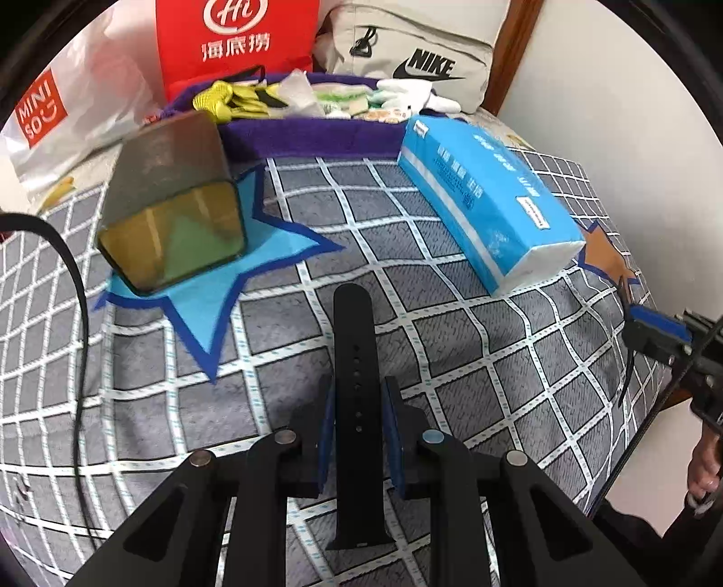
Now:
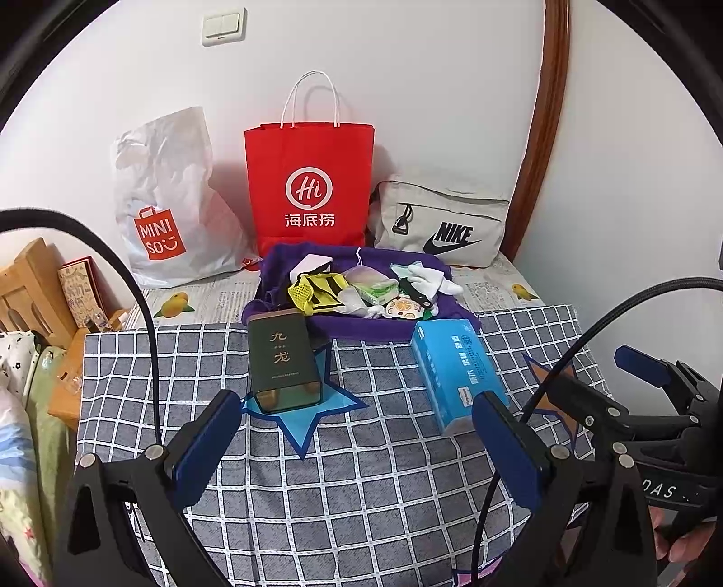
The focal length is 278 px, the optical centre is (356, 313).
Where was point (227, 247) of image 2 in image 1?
[123, 100]
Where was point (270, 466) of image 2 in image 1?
[151, 407]
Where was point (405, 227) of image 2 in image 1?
[367, 50]
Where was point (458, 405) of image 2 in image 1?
[528, 226]
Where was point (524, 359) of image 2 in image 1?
hidden
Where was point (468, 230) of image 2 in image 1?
[449, 63]
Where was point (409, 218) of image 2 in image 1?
[372, 40]
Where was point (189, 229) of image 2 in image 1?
[71, 81]
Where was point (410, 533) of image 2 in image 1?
hidden
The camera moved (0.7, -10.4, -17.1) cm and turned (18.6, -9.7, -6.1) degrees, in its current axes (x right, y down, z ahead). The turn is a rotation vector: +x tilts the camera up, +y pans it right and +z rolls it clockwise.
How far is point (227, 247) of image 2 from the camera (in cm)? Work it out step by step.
Match in image 1: (123, 100)
Lens distortion: too large to triangulate
Depth ≈ 47.2 cm
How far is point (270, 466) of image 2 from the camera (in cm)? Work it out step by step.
Match in image 1: (151, 407)
Lens distortion: too large to triangulate
Depth ≈ 27.3 cm
